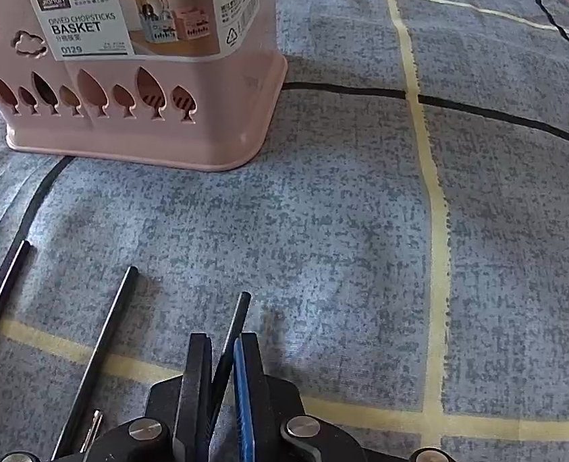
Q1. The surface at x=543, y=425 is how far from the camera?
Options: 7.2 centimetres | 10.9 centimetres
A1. 10.9 centimetres

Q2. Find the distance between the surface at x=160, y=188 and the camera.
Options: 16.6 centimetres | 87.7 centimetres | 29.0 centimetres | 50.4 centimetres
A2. 16.6 centimetres

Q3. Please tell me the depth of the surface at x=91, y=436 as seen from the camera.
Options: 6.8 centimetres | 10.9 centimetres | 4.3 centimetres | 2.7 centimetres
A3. 10.9 centimetres

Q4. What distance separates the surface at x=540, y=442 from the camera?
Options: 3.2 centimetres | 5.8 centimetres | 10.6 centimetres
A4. 10.6 centimetres

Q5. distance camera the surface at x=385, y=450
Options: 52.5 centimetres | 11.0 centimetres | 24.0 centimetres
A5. 11.0 centimetres

